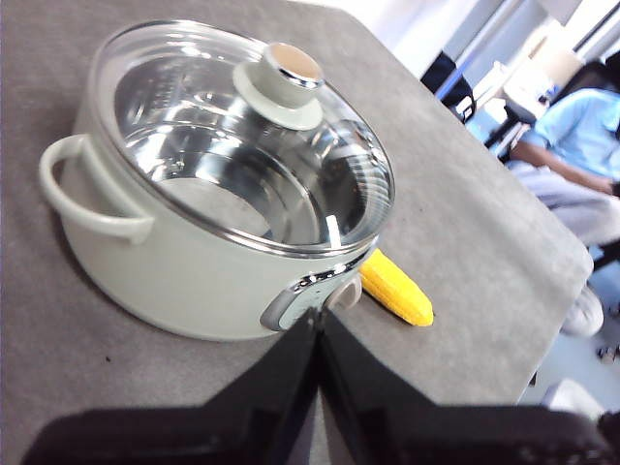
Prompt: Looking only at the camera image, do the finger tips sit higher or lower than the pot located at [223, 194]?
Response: In the camera image, the finger tips appear lower than the pot located at [223, 194].

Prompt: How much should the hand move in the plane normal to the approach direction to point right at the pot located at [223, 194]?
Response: Move 9.8 centimetres left and 5.1 centimetres down.

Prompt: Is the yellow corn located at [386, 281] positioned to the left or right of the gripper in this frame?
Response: My answer: right.

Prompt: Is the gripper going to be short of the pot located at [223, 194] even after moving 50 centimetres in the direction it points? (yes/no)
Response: no

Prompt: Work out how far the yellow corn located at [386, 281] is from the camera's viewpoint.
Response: About 46.3 centimetres.

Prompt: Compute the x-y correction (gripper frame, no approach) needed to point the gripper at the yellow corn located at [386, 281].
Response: It's 7.2 centimetres right and 13.8 centimetres down.

